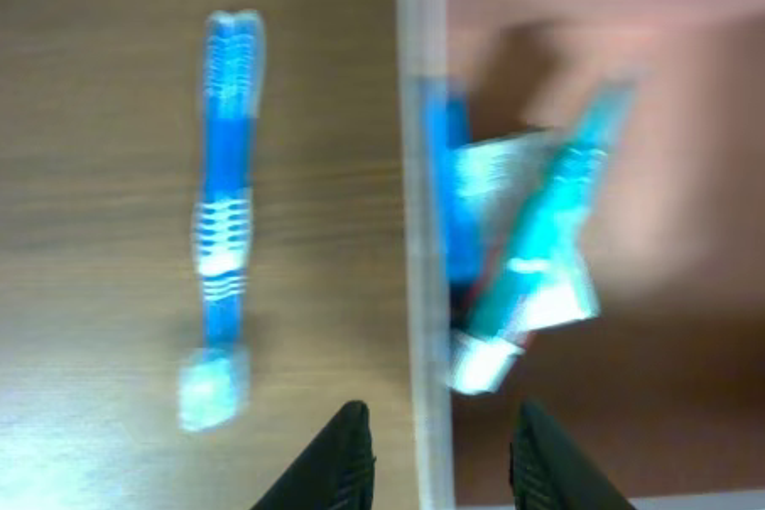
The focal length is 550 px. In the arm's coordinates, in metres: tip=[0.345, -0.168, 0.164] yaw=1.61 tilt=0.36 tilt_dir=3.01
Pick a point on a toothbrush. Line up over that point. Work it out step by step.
Toothbrush: pixel (215, 375)
Spot straight below the gripper: (423, 264)
Gap right in the picture ≈ -0.099 m
Gap up in the picture ≈ -0.051 m
Picture right, in the arm's axes = (cos(yaw), sin(yaw)) = (cos(1.61), sin(1.61)) = (-0.039, 0.999)
Picture up, in the arm's axes = (-sin(yaw), cos(yaw)) = (-0.999, -0.039)
Move = gap right × picture right + gap up × picture up = -0.099 × (-0.039, 0.999) + (-0.051) × (-0.999, -0.039) = (0.055, -0.097) m
New position = tip + move = (0.345, -0.168) + (0.055, -0.097) = (0.400, -0.265) m
Length of the move = √(0.055² + (-0.097)²) = 0.112 m
Lined up before the move (within 0.02 m)? 0.112 ≥ 0.02, so no
